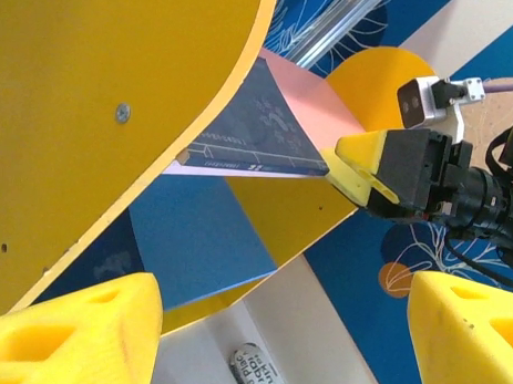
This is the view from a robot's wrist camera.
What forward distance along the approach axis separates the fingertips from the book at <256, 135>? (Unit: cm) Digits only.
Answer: 21.2
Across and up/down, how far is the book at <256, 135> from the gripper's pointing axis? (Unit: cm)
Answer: 1.8 to the left; 6.6 down
